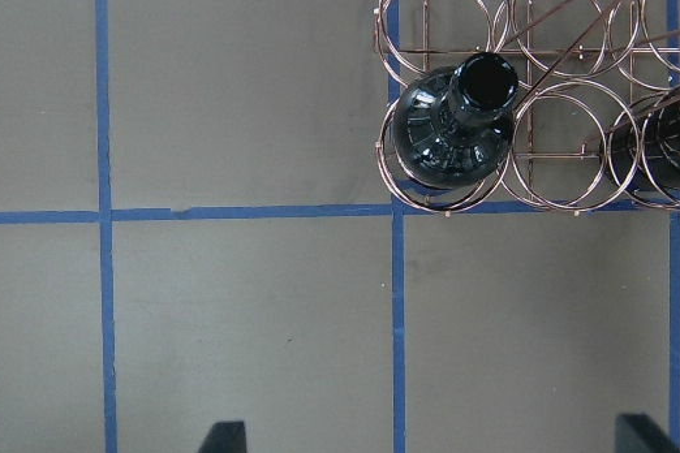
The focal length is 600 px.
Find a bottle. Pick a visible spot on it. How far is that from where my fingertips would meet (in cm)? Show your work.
Where the fingertips would meet: pixel (427, 430), depth: about 16.0 cm
Bottle: pixel (459, 149), depth: about 33.4 cm
Ahead = object depth - fingertip depth = 33.4 - 16.0 = 17.4 cm
Right of the fingertips: about 2.9 cm
Down from the fingertips: about -9.1 cm
Total distance = sqrt(ahead^2 + right^2 + down^2) = sqrt(17.4^2 + 2.9^2 + (-9.1)^2) = 19.8 cm
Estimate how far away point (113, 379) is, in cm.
50.7
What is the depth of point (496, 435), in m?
0.516
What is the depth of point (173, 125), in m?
0.502
